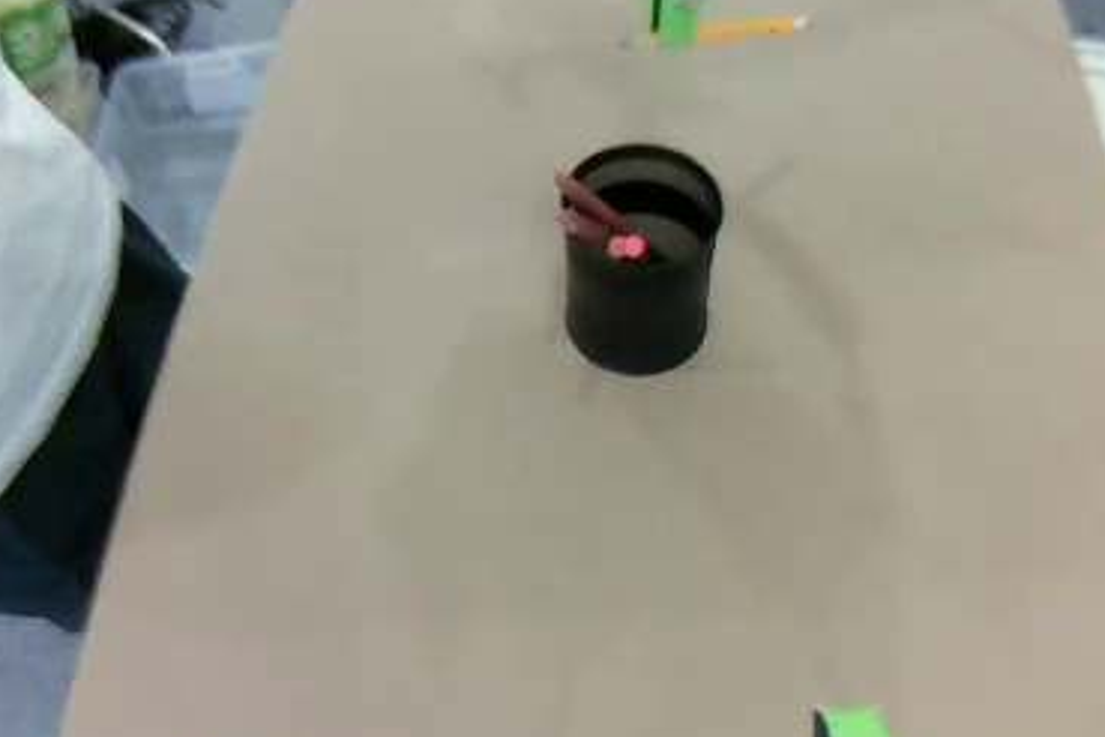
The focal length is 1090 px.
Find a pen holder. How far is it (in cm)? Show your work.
Pixel: (636, 313)
Endpoints: (631, 374), (652, 147)
Span in pixels = √((652 − 631)² + (374 − 147)²) = 228 px
True span ≈ 12.3 cm
Depth = focal length × true span ÷ span in pixels = 1090 × 12.3 ÷ 228 = 58.8 cm
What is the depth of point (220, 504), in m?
0.579
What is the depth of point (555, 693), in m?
0.520
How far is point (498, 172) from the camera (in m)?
0.674
